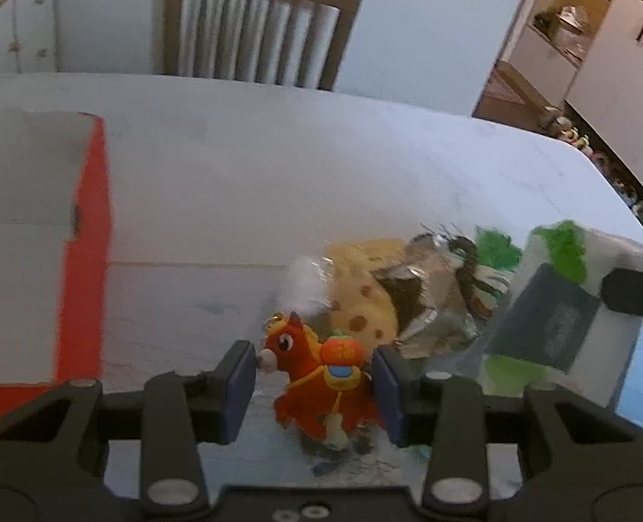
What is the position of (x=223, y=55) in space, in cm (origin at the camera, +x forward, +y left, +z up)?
(107.6, 23.8, 49.4)

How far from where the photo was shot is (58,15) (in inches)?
38.04

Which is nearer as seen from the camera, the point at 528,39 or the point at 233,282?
the point at 233,282

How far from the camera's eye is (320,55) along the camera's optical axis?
3.686 feet

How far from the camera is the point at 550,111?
2.38m

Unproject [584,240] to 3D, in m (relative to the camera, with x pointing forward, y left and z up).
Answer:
(0.182, -0.111, 0.008)

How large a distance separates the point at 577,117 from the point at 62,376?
9.254 feet

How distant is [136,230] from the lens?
0.38m

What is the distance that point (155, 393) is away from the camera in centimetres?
9.2

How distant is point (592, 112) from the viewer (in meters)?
2.21

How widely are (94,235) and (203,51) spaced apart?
0.91 metres

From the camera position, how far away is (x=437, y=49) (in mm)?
1274

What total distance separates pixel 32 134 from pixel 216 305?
0.19 m

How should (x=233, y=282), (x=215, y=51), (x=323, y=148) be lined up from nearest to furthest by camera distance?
(x=233, y=282) < (x=323, y=148) < (x=215, y=51)

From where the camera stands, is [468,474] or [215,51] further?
[215,51]

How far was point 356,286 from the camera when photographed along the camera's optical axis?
0.34 metres

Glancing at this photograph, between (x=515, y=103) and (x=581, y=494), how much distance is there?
290.8 cm

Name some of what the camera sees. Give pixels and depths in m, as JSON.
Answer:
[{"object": "wooden chair", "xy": [260, 24], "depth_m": 1.046}, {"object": "red toy horse", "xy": [321, 376], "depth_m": 0.147}, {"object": "white table", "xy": [263, 163], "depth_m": 0.479}, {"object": "packet", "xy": [554, 318], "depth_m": 0.189}, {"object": "open red box", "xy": [85, 253], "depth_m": 0.264}]
